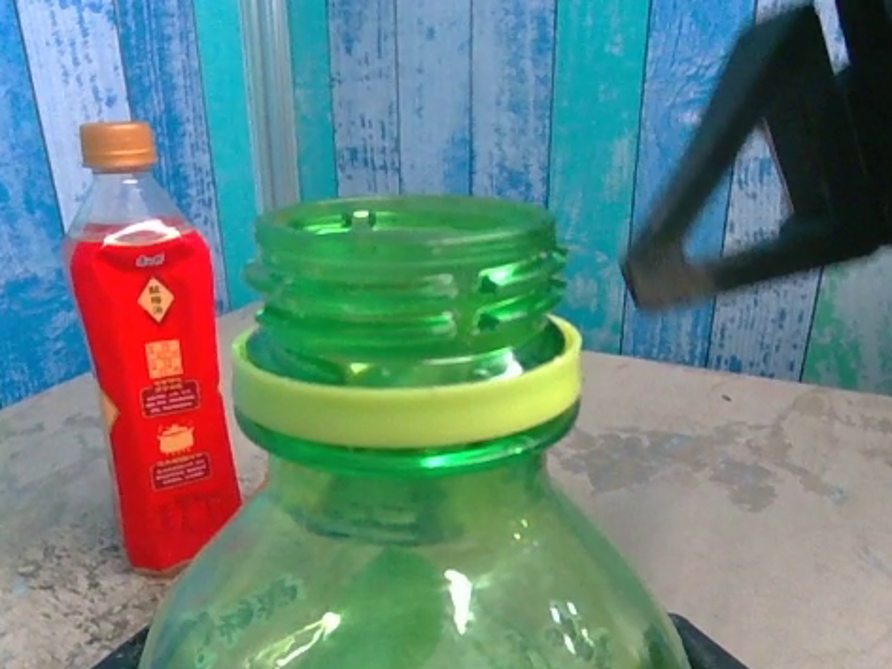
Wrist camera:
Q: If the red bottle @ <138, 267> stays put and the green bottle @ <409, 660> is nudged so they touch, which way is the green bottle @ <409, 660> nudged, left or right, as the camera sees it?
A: Left
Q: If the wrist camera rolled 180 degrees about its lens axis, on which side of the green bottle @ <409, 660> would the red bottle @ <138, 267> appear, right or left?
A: Right
